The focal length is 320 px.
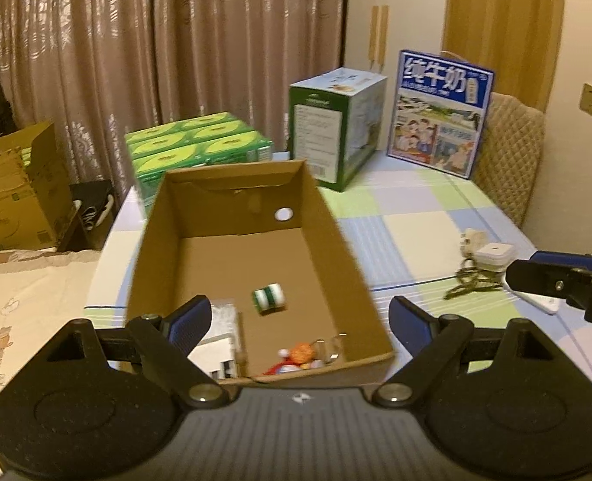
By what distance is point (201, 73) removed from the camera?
1.30 meters

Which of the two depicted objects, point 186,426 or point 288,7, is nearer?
point 186,426

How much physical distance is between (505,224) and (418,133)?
0.30 meters

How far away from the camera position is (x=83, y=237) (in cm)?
120.1

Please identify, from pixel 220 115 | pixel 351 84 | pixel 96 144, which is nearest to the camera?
pixel 351 84

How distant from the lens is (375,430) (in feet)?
0.17

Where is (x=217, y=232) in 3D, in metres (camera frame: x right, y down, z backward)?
(-0.129, -0.013, -0.523)

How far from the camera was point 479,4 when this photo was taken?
572 mm

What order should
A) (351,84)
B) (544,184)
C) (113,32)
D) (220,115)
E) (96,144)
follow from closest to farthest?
(351,84) < (220,115) < (544,184) < (113,32) < (96,144)

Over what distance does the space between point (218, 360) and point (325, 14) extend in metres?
1.52

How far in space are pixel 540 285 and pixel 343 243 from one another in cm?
21.3

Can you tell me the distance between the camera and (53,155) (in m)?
0.91

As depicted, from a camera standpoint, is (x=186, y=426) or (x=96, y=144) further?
(x=96, y=144)

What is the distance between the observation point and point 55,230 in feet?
3.06

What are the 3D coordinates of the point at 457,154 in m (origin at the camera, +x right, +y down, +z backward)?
(0.391, -0.203, -0.693)

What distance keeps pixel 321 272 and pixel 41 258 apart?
95.0 cm

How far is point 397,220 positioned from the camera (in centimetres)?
58.2

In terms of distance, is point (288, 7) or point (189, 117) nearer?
point (288, 7)

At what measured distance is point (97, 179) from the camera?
5.021 ft

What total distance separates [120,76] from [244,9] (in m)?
0.67

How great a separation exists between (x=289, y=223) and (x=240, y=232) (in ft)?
0.28

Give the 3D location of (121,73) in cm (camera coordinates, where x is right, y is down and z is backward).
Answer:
(-83.4, -77.6, -122.2)

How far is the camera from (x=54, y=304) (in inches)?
27.39
